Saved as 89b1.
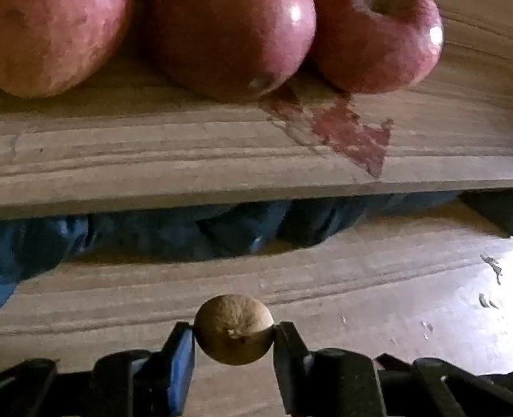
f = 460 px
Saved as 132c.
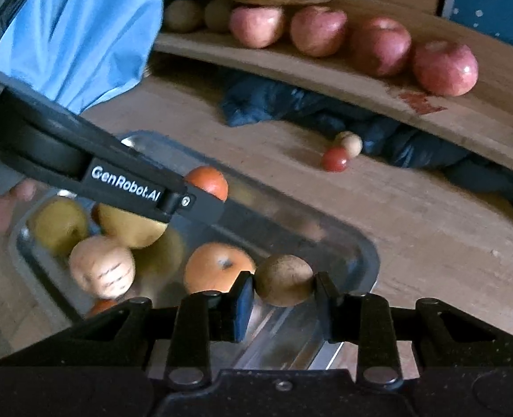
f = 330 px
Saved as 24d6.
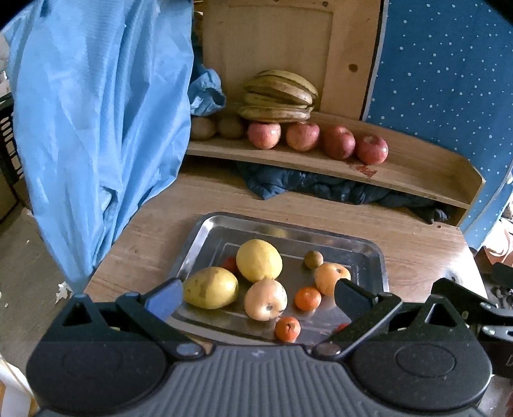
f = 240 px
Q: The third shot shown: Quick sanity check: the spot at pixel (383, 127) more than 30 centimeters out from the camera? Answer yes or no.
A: Yes
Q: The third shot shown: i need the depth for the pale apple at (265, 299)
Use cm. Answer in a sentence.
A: The range from the camera to the pale apple at (265, 299) is 25.8 centimeters.
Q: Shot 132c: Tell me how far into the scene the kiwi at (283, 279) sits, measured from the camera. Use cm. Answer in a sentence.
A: The kiwi at (283, 279) has a depth from the camera of 13.7 centimeters.
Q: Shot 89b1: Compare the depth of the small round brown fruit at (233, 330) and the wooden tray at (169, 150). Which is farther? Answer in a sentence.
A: Depth comparison of the small round brown fruit at (233, 330) and the wooden tray at (169, 150): the farther is the wooden tray.
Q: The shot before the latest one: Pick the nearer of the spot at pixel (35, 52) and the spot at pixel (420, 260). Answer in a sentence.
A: From the camera's viewpoint, the closer of the spot at pixel (35, 52) and the spot at pixel (420, 260) is the spot at pixel (420, 260).
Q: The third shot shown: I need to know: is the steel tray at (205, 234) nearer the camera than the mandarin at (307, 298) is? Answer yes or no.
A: No
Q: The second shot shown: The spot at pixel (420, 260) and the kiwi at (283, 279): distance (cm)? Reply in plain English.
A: Straight-line distance, the spot at pixel (420, 260) to the kiwi at (283, 279): 16.5 centimeters.
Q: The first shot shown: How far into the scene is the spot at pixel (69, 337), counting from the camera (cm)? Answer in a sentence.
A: The z-distance from the camera to the spot at pixel (69, 337) is 18.2 centimeters.
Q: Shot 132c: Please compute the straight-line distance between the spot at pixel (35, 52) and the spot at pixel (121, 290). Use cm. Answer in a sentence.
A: The 3D distance between the spot at pixel (35, 52) and the spot at pixel (121, 290) comes to 31.5 centimeters.
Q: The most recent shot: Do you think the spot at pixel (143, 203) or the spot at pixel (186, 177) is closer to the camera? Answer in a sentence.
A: Between the spot at pixel (186, 177) and the spot at pixel (143, 203), the nearer to the camera turns out to be the spot at pixel (143, 203).
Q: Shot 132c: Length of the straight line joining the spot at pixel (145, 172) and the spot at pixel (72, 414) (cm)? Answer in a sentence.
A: The real-world distance between the spot at pixel (145, 172) and the spot at pixel (72, 414) is approximately 9.0 centimeters.
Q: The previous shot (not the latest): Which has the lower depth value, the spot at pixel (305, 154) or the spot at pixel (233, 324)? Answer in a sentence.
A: In the depth comparison of the spot at pixel (305, 154) and the spot at pixel (233, 324), the closer one is the spot at pixel (233, 324).
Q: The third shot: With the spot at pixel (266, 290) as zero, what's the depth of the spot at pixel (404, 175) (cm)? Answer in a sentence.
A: Compared with the spot at pixel (266, 290), the spot at pixel (404, 175) is farther from the lens by 16.4 centimeters.
